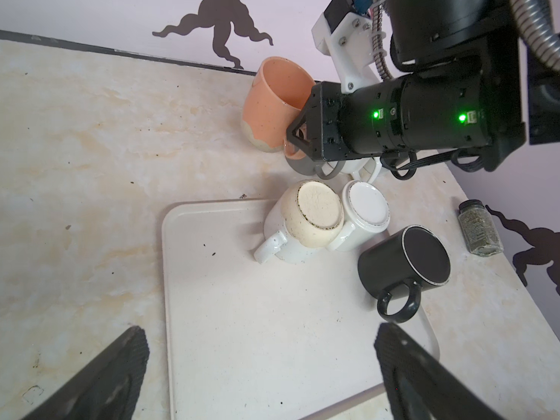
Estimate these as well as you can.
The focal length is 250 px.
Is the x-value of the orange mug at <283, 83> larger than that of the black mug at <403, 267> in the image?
No
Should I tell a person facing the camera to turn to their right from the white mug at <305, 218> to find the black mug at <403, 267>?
No
